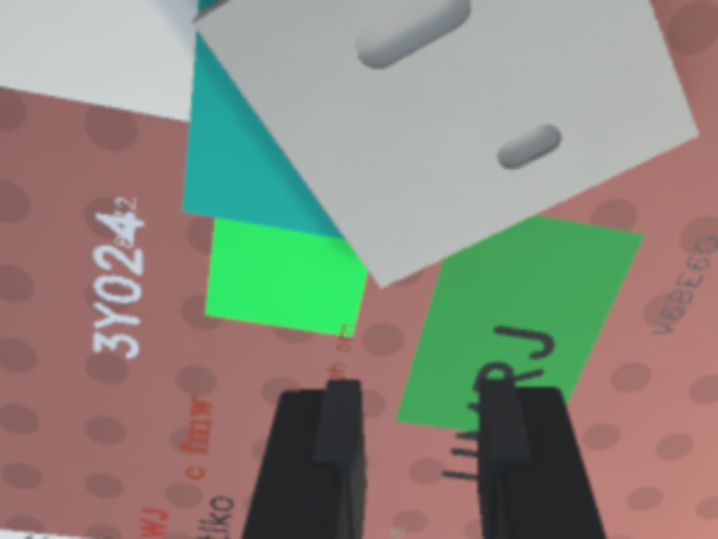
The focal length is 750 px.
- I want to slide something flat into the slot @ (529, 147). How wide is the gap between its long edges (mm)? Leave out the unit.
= 11
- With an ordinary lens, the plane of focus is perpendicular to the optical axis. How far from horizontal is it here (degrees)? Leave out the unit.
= 34
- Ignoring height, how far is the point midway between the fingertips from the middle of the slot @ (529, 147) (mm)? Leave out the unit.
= 48
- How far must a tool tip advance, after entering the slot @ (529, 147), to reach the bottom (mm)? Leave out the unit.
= 4
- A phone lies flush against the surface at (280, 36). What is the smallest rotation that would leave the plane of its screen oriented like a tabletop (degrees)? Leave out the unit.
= 0
